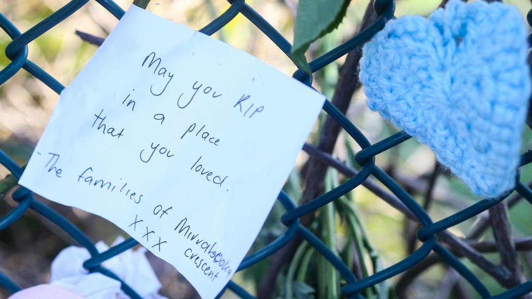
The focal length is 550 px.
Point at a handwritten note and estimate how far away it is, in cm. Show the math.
Pixel: (174, 144)
Opposite edges: (55, 110), (287, 174)
Size in pixels = √((287 - 55)² + (174 - 110)²) = 241 px
Actual size ≈ 10.6 cm
Distance from the camera = focal length × actual size / size in pixels = 550 × 10.6 / 241 = 24.2 cm
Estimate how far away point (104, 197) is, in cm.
25.0
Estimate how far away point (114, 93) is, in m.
0.242
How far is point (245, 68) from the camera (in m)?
0.229
